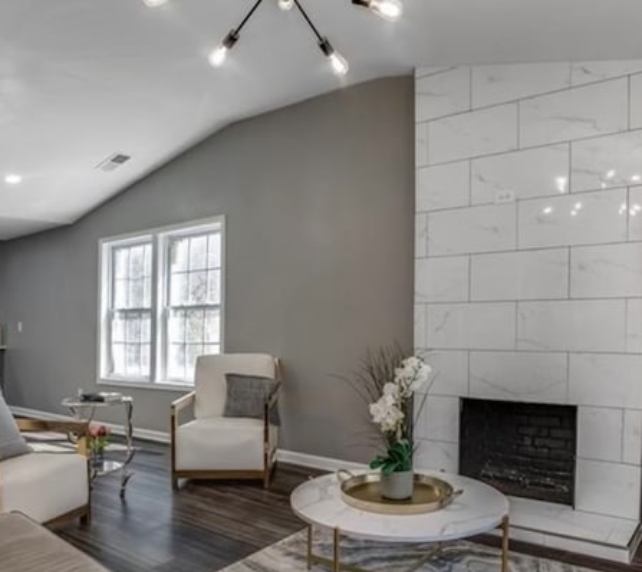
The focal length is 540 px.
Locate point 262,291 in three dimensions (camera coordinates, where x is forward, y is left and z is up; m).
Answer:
(4.86, 0.53, -0.05)

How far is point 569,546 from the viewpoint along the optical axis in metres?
2.92

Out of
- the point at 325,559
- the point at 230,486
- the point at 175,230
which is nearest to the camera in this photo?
the point at 325,559

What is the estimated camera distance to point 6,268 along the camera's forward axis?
754cm

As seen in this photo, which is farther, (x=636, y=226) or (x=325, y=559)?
(x=636, y=226)

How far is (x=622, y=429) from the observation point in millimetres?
3198

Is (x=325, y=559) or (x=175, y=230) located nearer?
(x=325, y=559)

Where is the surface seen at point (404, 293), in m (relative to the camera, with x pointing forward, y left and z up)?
(4.11, -0.62, -0.07)

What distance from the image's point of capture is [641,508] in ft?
10.4

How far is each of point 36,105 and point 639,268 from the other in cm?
432

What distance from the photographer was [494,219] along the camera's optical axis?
12.1ft

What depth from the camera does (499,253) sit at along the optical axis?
365 centimetres

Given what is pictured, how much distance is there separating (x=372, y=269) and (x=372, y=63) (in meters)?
1.49

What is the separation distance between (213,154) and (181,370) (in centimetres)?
220

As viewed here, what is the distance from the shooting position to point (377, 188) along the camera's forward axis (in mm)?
4294

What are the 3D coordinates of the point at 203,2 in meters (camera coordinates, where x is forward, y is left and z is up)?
(3.26, 0.70, 1.66)

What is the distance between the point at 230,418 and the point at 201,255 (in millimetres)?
1858

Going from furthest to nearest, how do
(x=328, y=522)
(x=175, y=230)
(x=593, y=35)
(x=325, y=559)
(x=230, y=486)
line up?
(x=175, y=230)
(x=230, y=486)
(x=593, y=35)
(x=325, y=559)
(x=328, y=522)

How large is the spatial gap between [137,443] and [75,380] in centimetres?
158

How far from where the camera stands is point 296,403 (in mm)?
4545

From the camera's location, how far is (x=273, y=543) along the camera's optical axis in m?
2.91

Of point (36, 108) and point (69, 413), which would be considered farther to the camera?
point (69, 413)

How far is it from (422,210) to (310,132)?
1.33 meters
